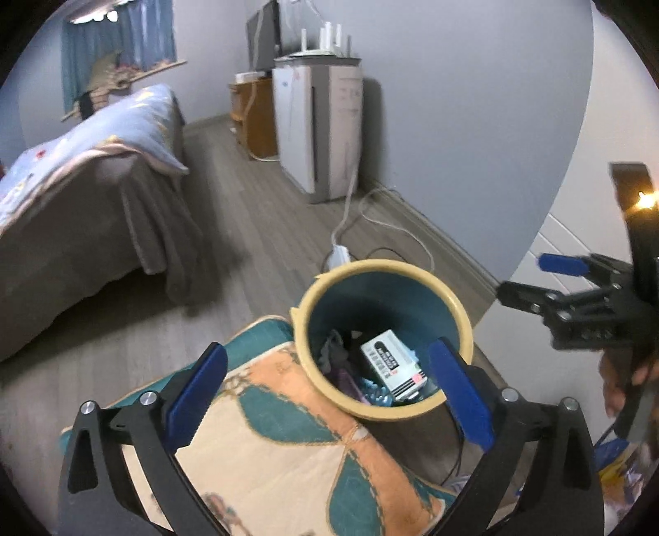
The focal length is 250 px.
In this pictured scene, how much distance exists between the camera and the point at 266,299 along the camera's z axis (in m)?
0.700

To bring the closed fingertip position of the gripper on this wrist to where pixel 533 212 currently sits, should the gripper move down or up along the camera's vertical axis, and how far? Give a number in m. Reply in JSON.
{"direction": "up", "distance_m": 0.184}

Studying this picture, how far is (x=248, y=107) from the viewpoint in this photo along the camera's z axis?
1144mm

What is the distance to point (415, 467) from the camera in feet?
1.300

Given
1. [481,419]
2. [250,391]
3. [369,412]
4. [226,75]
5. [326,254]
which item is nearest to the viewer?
[481,419]

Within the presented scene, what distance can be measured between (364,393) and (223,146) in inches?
76.20

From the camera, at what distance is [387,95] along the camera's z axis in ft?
2.441

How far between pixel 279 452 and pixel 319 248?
2.212 feet

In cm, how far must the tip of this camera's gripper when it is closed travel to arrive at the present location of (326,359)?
37.3

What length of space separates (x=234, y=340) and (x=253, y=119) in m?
1.330

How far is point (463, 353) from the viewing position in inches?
12.16

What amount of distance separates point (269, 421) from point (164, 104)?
141.9cm

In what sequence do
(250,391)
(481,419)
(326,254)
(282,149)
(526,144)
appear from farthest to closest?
1. (282,149)
2. (326,254)
3. (526,144)
4. (250,391)
5. (481,419)

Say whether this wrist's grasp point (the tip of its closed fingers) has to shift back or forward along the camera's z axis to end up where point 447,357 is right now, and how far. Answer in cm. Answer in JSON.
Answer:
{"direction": "back", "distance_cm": 3.4}

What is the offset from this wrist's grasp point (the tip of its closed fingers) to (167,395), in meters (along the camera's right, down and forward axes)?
(-0.058, 0.009, -0.062)

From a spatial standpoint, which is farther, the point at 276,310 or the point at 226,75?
the point at 226,75

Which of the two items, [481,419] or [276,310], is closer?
[481,419]

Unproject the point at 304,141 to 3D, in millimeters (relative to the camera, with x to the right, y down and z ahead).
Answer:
(-97, -488, 858)

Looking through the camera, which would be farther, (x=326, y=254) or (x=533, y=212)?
(x=326, y=254)

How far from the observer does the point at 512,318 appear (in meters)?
0.451

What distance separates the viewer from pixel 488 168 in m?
0.542

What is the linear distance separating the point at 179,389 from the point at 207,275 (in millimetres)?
772

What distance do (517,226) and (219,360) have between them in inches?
27.87

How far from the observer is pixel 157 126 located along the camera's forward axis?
0.598 m

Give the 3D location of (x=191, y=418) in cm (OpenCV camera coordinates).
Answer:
(-5.0, 5.3, 7.1)

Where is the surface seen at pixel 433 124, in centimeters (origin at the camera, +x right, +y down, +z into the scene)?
(31.9, -45.6, 64.3)

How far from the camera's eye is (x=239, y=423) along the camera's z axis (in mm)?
269
